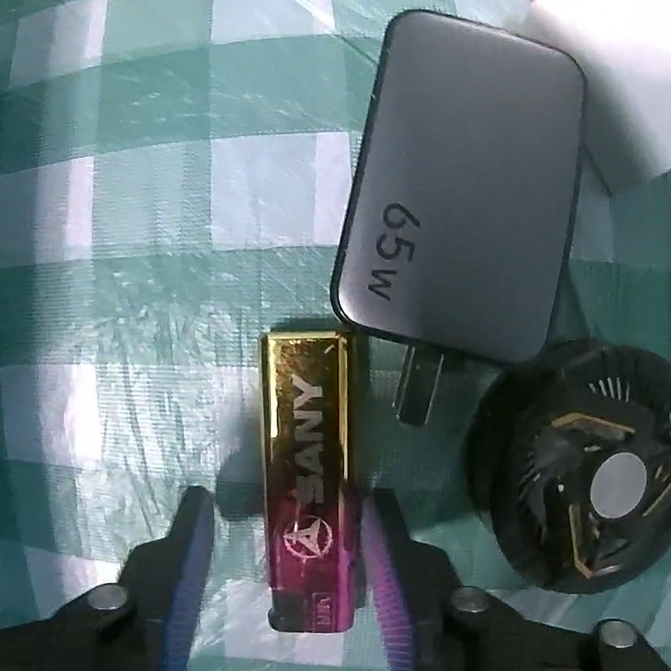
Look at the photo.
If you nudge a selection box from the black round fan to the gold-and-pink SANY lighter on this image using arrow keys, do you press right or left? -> left
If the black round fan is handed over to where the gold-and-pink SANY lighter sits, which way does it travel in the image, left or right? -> left
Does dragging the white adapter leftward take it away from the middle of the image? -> no
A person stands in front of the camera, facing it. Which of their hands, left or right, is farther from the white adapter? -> right
